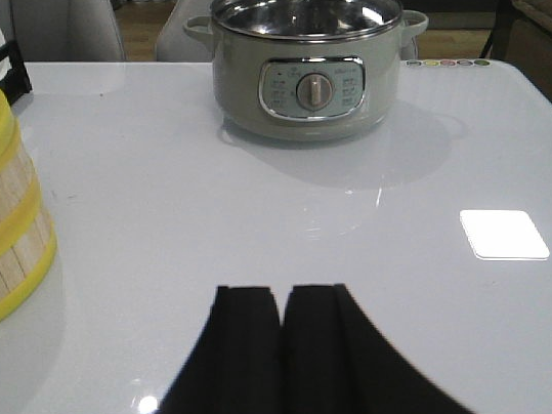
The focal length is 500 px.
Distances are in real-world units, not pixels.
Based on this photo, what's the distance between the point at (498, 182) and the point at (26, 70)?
0.679 m.
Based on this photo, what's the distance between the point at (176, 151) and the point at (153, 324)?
0.273 m.
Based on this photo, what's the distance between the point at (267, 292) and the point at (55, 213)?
0.475 m.
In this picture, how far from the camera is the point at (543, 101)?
0.726 m.
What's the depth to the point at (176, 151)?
0.628 m.
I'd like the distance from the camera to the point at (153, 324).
0.411 m.
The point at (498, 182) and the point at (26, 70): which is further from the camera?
The point at (26, 70).
